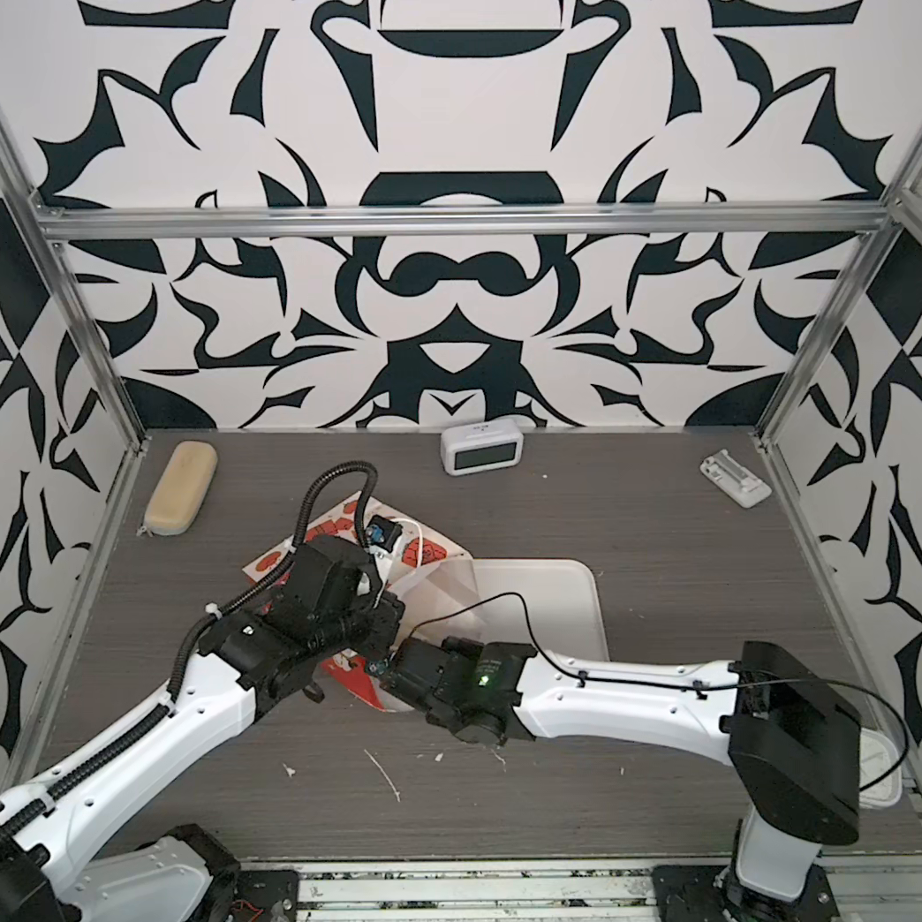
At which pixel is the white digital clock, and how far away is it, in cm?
(476, 448), 113.0 cm
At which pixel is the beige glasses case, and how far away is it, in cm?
(177, 495), 110.3 cm
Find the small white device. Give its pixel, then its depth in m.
(726, 471), 1.162 m
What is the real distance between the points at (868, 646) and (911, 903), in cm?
36.1
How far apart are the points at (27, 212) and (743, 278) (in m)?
1.06
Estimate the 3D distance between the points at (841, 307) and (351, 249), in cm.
76.4
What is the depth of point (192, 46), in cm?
79.4
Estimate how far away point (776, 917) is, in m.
0.65
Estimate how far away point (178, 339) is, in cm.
112.1
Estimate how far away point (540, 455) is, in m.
1.18
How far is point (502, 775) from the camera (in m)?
0.85
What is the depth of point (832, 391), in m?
1.11
